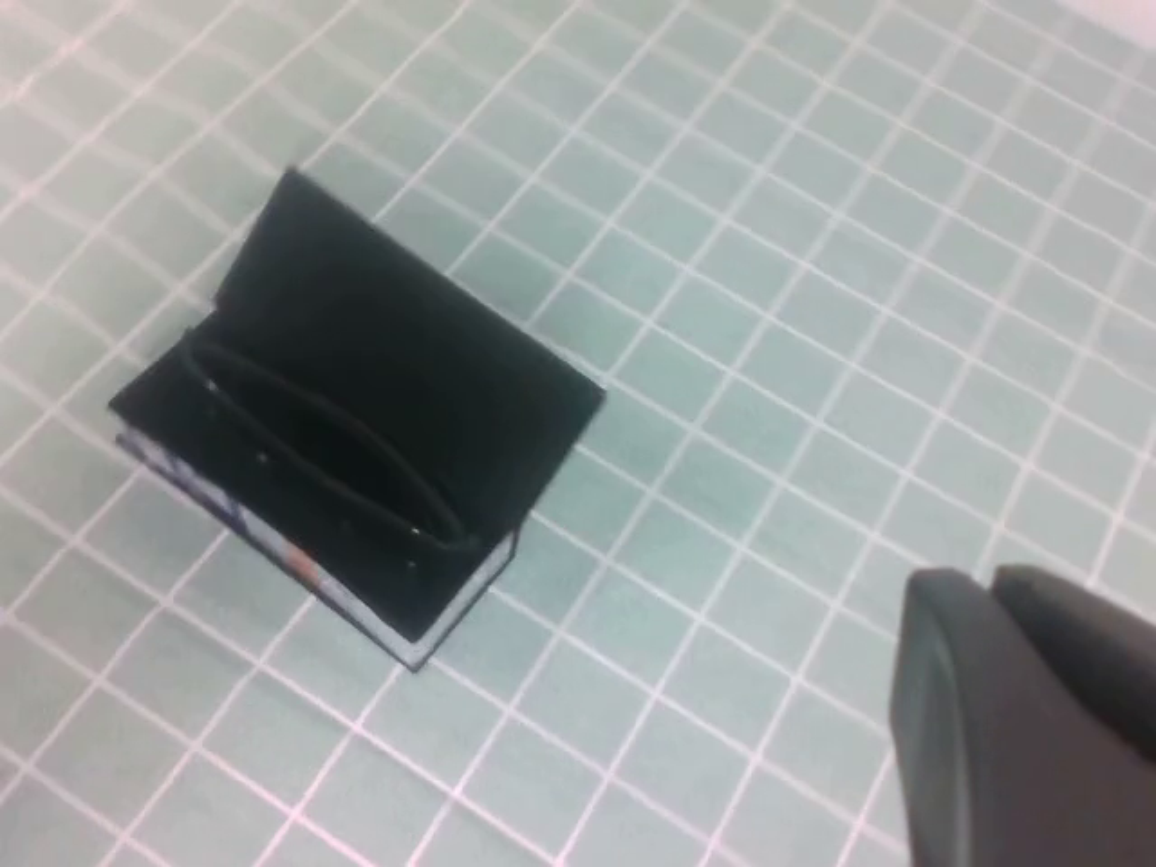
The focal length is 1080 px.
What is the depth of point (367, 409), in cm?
44.7
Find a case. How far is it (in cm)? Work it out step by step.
Position in the image: (425, 371)
Edge pixels: (213, 304), (519, 538)
Size in pixels = √((519 - 213)² + (538 - 304)²) = 385 px
Real size ≈ 16.4 cm
Depth = focal length · real size / size in pixels = 1080 · 16.4 / 385 = 46.0 cm
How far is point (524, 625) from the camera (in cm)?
46.0
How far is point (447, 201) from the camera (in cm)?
55.9
